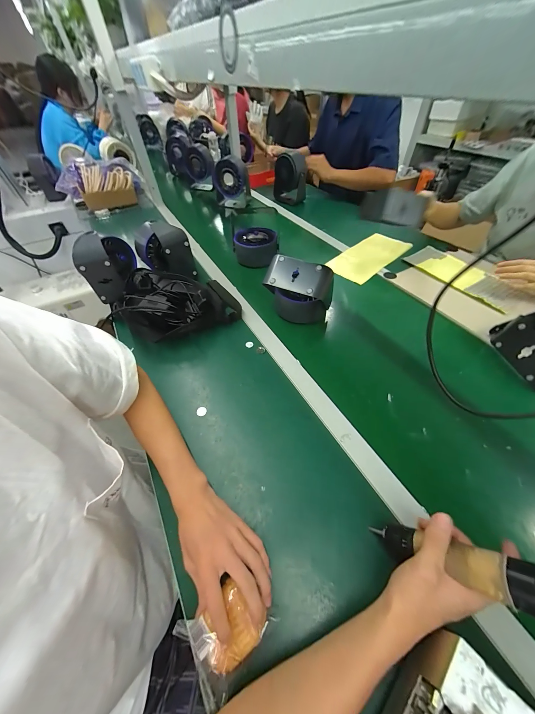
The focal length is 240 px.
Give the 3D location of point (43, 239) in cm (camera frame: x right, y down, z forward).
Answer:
(-112.4, -59.1, 119.0)

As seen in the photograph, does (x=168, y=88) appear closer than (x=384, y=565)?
No

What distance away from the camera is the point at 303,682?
8.88 inches

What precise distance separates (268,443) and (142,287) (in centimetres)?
50.5

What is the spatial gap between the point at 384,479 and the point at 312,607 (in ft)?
0.625

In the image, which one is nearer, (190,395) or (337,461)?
(337,461)

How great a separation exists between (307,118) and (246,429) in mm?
1880

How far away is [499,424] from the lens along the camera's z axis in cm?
41.9

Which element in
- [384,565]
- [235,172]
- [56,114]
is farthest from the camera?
[56,114]

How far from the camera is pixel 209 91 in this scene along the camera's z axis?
196.1 cm

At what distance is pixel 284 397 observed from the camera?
0.473 meters

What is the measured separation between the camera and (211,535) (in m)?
0.281

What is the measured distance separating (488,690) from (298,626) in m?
0.170

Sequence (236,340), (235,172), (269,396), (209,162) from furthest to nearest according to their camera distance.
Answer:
(209,162)
(235,172)
(236,340)
(269,396)

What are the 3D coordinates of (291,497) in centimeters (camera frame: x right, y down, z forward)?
(3.8, 21.9, 36.9)

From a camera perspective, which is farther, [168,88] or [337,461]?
[168,88]

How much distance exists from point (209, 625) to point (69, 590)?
0.148 m

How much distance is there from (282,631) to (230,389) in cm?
34.3

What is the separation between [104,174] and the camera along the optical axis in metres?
1.040

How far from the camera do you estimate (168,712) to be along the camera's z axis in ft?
1.118

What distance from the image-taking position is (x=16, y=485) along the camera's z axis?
0.194 meters

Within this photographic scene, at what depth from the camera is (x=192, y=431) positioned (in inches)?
16.95

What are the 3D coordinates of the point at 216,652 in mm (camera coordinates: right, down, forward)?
(-54, 309, 248)
